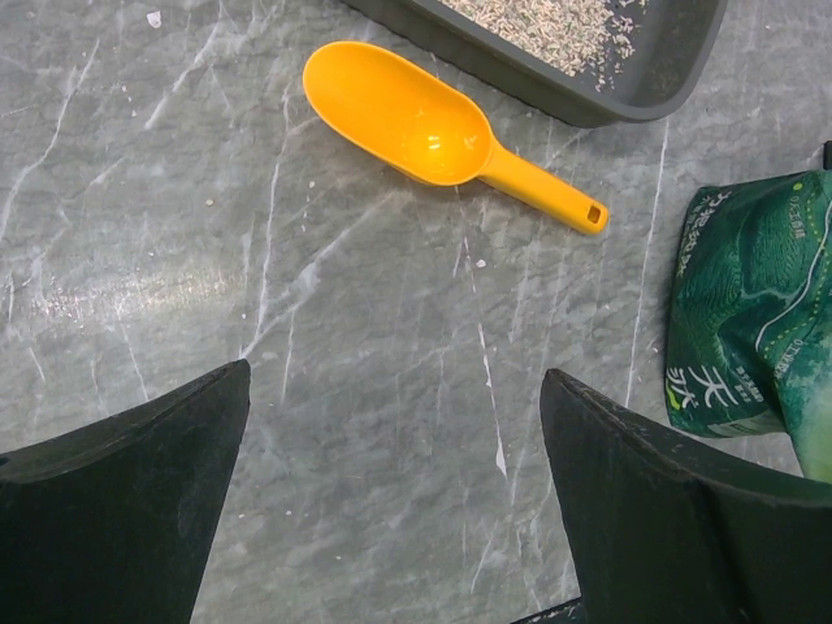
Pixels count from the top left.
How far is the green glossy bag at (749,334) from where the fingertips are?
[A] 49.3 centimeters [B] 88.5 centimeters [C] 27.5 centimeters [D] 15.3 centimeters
[C] 27.5 centimeters
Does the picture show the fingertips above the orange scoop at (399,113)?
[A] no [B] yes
[A] no
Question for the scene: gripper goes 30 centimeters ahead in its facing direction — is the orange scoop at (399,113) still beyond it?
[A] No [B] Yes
[A] No
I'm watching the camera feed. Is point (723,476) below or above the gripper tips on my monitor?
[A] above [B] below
[B] below
